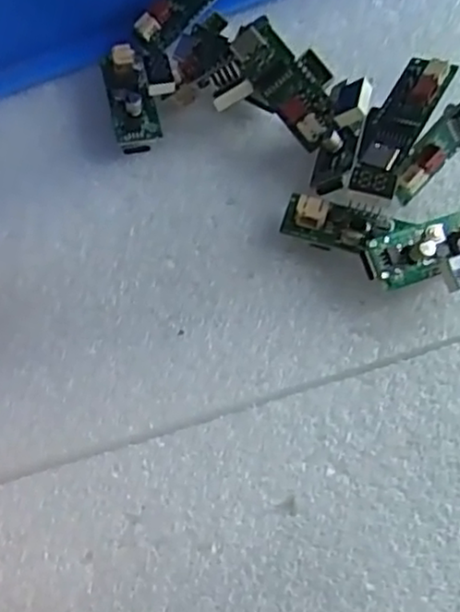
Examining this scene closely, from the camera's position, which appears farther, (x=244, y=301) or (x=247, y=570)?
(x=244, y=301)

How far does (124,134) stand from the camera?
0.696 ft

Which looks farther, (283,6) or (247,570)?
(283,6)

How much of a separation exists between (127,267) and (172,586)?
0.086 m

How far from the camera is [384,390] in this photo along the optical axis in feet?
0.551

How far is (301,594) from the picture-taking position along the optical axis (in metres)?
0.143

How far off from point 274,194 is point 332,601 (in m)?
0.112

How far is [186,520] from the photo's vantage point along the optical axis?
150 millimetres

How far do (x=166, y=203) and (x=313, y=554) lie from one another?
0.106 m

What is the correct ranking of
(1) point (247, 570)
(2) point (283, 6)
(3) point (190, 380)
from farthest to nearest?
(2) point (283, 6) > (3) point (190, 380) > (1) point (247, 570)

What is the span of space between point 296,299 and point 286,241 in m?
0.018

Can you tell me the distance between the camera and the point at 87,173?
20.9cm

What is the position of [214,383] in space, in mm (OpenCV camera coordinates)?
(-4, 20, 168)

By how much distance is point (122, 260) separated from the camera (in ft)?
0.624

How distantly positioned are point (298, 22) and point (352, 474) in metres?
0.170

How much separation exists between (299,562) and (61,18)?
0.649 feet

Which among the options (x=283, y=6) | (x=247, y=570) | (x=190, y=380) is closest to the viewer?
(x=247, y=570)

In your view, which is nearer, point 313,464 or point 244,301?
point 313,464

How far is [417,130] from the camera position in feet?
0.639

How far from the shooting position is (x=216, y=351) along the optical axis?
0.568 ft

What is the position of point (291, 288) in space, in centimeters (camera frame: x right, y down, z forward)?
(1.6, -0.4, 18.5)

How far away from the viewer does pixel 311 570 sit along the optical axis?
0.145 meters

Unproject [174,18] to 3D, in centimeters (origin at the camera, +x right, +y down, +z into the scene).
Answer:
(-1.9, -9.3, 22.7)
